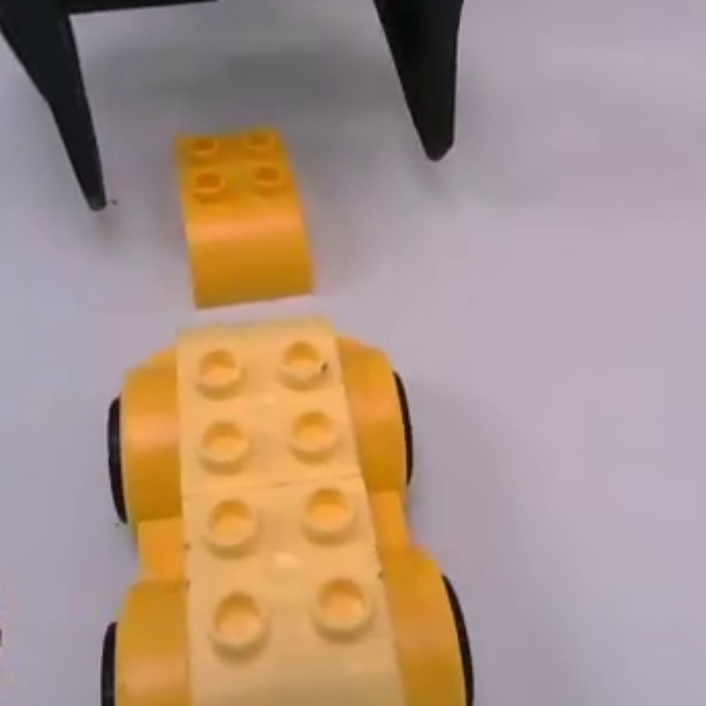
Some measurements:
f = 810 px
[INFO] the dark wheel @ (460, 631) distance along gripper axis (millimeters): 32
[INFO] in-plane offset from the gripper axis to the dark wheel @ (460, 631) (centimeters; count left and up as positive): -1.3, -4.1
